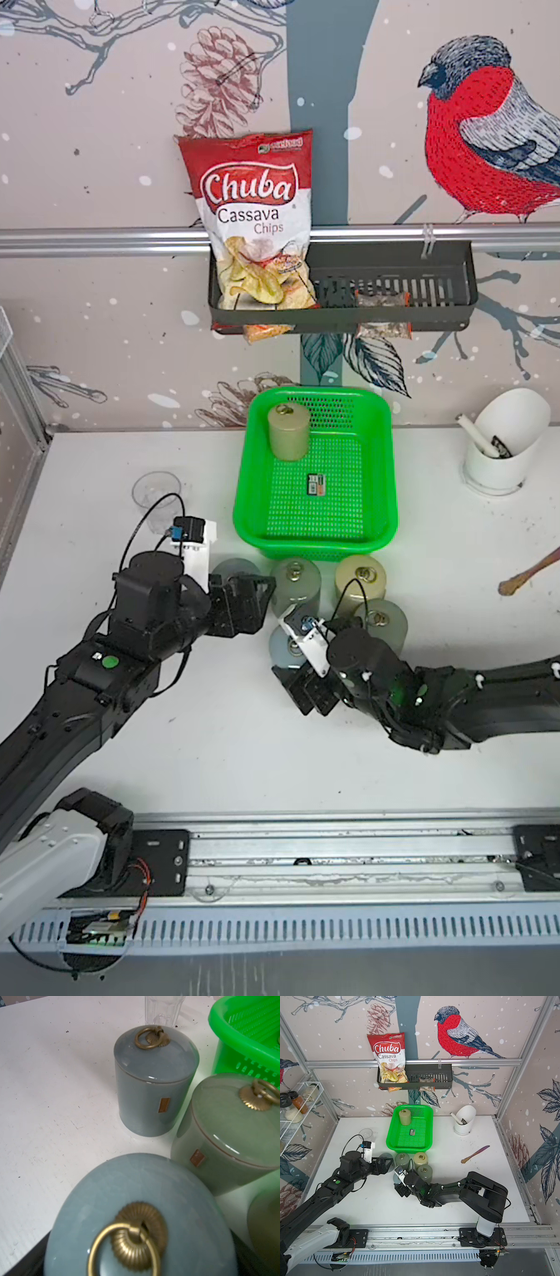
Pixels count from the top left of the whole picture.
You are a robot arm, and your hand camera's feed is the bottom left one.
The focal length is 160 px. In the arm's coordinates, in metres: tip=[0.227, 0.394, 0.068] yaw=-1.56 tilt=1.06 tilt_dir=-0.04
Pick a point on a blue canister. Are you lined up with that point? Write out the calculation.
Blue canister: pixel (133, 1202)
Spot straight below the gripper: (140, 1224)
Offset right in the picture ≈ -0.006 m
Offset up in the picture ≈ 0.003 m
Picture right, in the arm's axes = (cos(yaw), sin(yaw)) = (cos(-1.56), sin(-1.56)) = (0.011, -1.000)
Picture up, in the arm's axes = (-sin(yaw), cos(yaw)) = (1.000, 0.011)
Move = offset right × picture right + offset up × picture up = -0.006 × (0.011, -1.000) + 0.003 × (1.000, 0.011) = (0.003, 0.006) m
New position = tip + move = (0.227, 0.394) + (0.003, 0.006) = (0.230, 0.400) m
Distance to move = √(0.003² + 0.006²) = 0.007 m
Lined up (within 0.02 m)? 0.007 < 0.02, so yes
